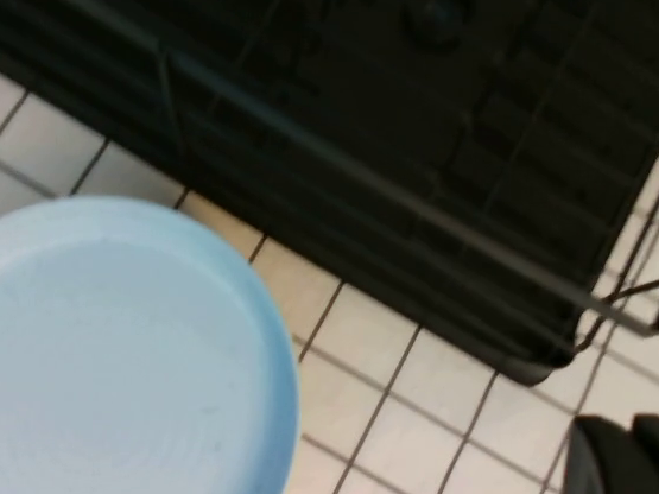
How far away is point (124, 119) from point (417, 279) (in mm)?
191

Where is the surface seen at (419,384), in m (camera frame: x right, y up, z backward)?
(0.052, -0.079, -0.412)

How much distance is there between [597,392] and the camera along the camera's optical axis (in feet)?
1.410

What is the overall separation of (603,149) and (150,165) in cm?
28.0

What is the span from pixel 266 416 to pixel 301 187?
0.130 metres

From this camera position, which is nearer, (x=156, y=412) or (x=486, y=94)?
(x=156, y=412)

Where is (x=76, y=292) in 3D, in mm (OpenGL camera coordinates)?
(-125, -23, -357)

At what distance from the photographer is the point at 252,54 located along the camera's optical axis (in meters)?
0.430

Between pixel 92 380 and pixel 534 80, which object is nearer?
pixel 92 380

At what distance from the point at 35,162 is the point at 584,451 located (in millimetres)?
374

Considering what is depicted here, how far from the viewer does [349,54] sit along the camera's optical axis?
1.459 feet

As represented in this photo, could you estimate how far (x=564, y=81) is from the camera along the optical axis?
46.4cm

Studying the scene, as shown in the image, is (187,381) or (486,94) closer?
(187,381)

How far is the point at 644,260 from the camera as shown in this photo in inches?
17.91

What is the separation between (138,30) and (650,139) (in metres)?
0.332

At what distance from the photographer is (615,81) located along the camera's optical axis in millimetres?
470

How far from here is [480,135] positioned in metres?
0.446

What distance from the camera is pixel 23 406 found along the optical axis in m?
0.340

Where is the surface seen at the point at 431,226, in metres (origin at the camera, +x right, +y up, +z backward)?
(0.060, 0.012, -0.424)

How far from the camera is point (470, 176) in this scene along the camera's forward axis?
0.437m

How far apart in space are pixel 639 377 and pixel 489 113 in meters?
0.185
